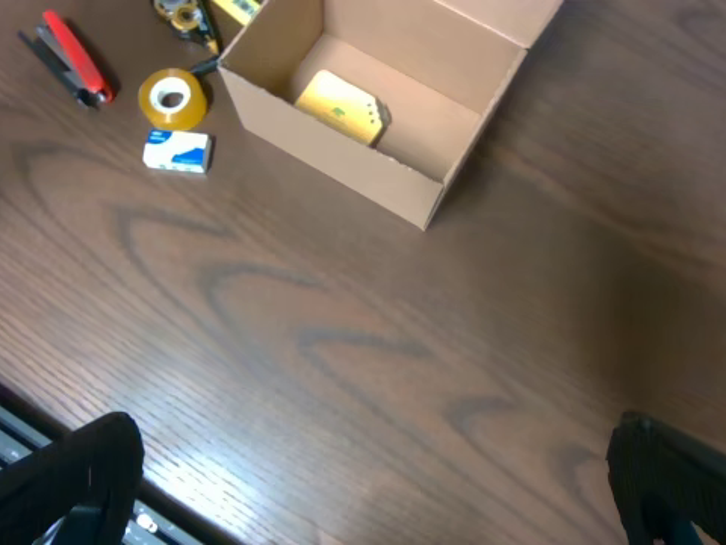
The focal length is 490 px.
Query: Sliding the tape roll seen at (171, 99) straight sideways out of the frame, which way is the shorter trip, left or right?
A: left B: right
Result: A: left
Query: If the robot turned its wrist camera as little as possible so that the tape roll just slipped out of view, would it turn right or left?
A: left B: right
Result: B: right
